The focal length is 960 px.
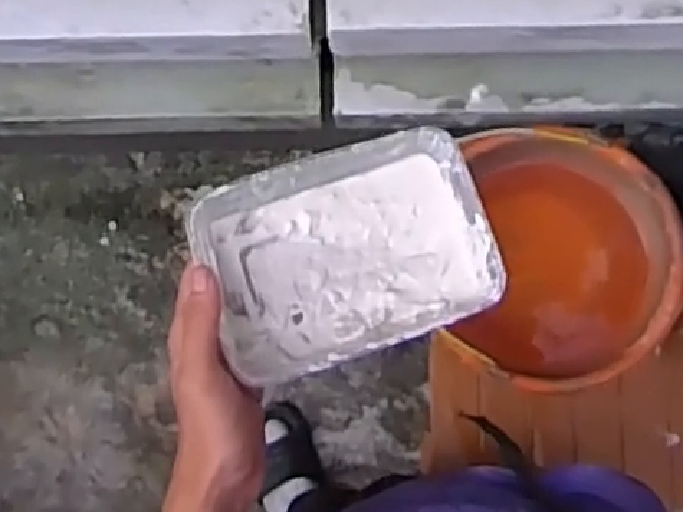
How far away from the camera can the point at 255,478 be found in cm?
53.0

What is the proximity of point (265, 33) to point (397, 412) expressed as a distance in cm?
85.3

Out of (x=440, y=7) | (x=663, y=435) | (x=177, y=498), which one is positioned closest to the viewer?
(x=177, y=498)

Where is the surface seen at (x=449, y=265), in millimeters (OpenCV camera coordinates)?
(65, 6, 582)

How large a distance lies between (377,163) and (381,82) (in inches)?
23.23

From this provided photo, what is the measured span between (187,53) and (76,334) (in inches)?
31.11

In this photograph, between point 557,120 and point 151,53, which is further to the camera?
point 557,120

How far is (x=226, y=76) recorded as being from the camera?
45.19 inches

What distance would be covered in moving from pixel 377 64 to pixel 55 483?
891mm

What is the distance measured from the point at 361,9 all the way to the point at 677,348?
0.578 metres

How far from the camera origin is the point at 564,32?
88.9 centimetres

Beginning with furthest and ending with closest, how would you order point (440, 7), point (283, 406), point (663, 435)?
point (283, 406), point (663, 435), point (440, 7)

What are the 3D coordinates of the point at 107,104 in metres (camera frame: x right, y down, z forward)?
(-0.284, -0.184, 1.164)

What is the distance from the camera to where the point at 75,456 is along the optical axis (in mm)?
1575

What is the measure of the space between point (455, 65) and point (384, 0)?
0.282 m

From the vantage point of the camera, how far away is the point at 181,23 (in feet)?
2.946

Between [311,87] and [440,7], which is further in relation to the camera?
[311,87]

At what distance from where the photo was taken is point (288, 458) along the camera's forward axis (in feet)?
5.038

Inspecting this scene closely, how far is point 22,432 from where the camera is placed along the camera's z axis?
157.1 centimetres

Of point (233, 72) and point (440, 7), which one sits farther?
point (233, 72)

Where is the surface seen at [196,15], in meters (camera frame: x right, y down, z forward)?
(-0.132, -0.219, 0.873)

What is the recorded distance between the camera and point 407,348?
5.244 feet

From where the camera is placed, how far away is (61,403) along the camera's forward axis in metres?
1.577
